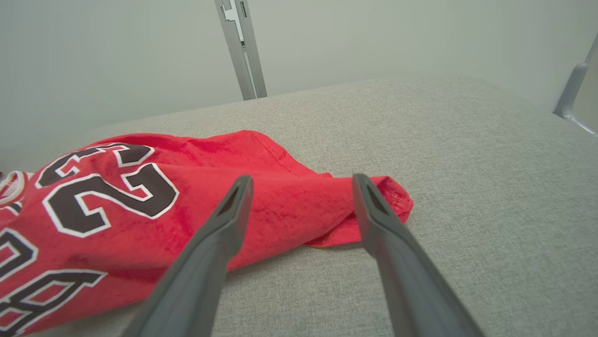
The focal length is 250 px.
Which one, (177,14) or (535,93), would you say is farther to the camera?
(535,93)

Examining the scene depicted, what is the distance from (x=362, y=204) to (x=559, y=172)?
25.9 centimetres

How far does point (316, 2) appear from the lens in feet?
2.030

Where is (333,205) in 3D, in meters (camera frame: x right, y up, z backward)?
(0.025, -0.027, -0.183)

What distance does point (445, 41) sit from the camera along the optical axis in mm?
696

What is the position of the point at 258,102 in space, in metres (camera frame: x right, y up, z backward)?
(-0.070, 0.114, -0.428)

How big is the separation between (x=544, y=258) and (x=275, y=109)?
33.9 centimetres

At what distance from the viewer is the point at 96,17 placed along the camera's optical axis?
588 mm

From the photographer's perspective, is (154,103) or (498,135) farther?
(154,103)

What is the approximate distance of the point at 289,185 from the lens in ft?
0.591

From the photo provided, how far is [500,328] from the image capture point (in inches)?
5.89

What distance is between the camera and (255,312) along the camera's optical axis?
171 millimetres

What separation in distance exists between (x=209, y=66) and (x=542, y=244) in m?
0.746

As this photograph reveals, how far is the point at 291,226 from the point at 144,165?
0.127 m

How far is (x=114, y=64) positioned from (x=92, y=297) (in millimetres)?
728

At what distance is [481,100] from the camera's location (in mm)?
352

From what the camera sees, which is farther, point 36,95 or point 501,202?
point 36,95

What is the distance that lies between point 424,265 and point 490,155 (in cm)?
25.2

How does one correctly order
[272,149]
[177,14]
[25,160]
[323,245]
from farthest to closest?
[177,14] > [25,160] > [272,149] > [323,245]

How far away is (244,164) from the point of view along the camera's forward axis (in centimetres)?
26.4

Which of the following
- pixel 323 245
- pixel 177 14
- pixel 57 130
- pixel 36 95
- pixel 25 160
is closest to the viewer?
pixel 323 245

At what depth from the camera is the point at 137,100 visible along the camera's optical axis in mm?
725

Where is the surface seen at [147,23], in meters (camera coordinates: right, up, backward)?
(-0.388, 0.370, -0.611)
